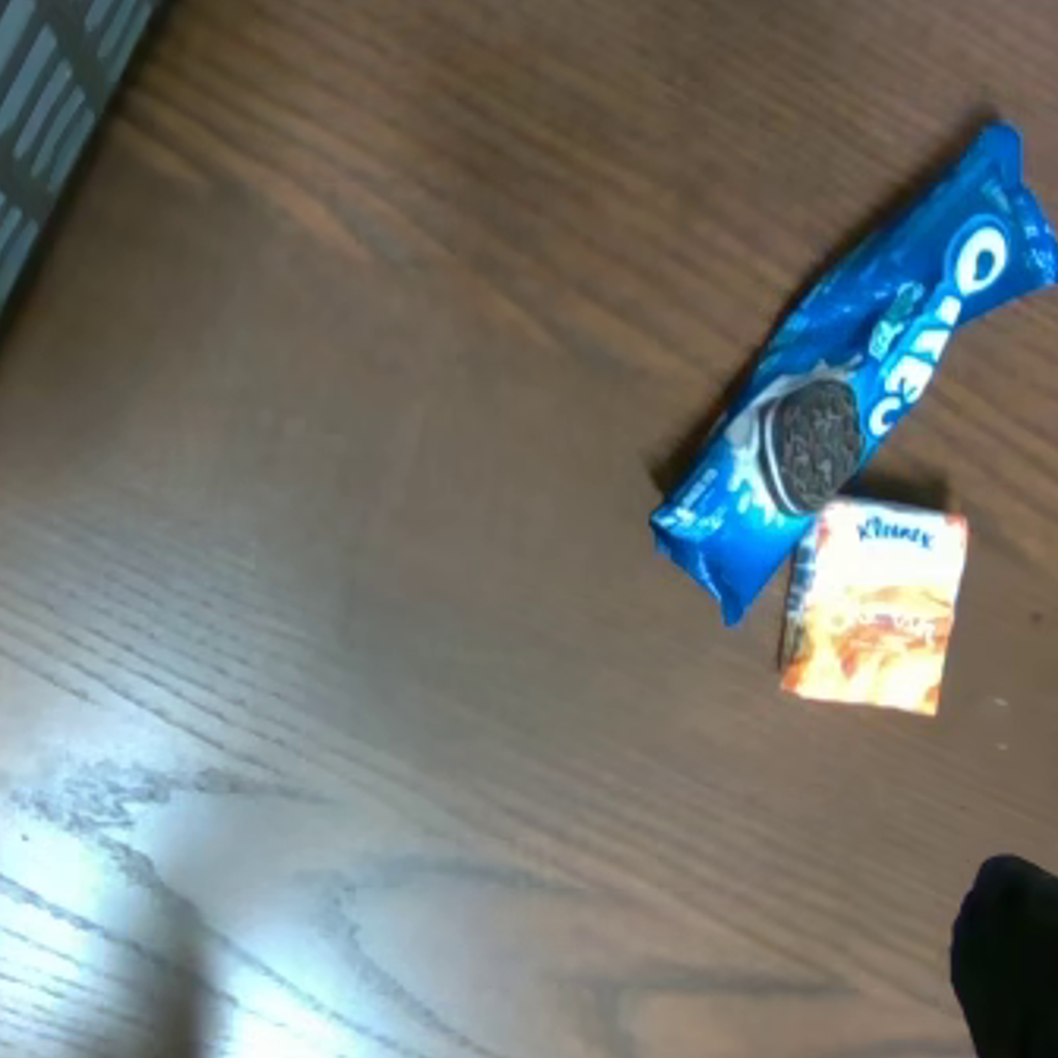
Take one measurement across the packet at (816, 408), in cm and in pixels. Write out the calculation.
Actual span ≈ 17.8 cm
Edge pixels: (673, 559), (1025, 190)
Span in pixels = √((1025 - 673)² + (559 - 190)²) = 510 px
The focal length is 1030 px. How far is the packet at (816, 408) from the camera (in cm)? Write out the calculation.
Distance = focal length × actual span / span in pixels = 1030 × 17.8 / 510 = 35.9 cm
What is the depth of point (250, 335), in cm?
35.4
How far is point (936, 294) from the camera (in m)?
0.339
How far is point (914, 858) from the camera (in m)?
0.402
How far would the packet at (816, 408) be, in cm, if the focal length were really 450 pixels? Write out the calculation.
Distance = focal length × actual span / span in pixels = 450 × 17.8 / 510 = 15.7 cm
